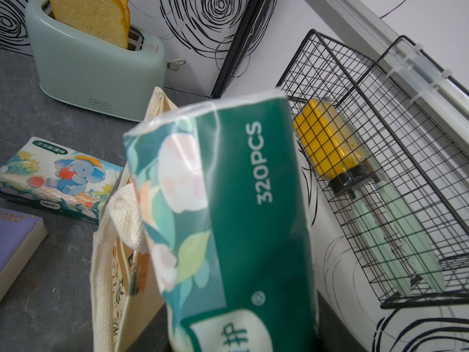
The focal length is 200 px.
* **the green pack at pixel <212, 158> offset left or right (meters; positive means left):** +0.01
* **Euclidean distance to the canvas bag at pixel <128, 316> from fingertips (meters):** 0.08
